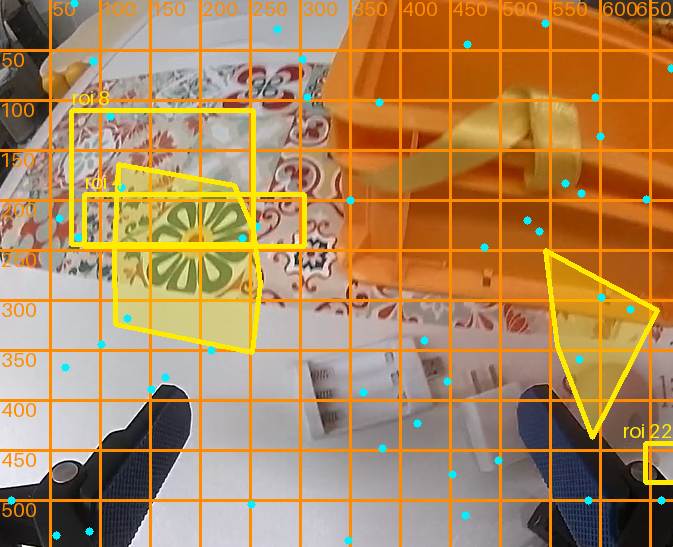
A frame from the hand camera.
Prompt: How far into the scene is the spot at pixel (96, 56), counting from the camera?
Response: 38.8 inches

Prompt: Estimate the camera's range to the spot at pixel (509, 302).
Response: 9.7 inches

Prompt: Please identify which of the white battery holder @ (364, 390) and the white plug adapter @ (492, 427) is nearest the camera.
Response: The white plug adapter

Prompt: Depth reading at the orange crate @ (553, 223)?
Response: 7.4 inches

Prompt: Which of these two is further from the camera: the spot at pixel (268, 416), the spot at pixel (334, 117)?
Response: The spot at pixel (268, 416)

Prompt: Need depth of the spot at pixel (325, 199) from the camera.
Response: 12.2 inches

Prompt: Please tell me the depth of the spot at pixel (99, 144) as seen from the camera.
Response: 14.7 inches

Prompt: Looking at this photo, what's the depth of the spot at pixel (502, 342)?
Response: 9.7 inches

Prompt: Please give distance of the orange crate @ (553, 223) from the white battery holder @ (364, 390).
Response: 5.7 inches

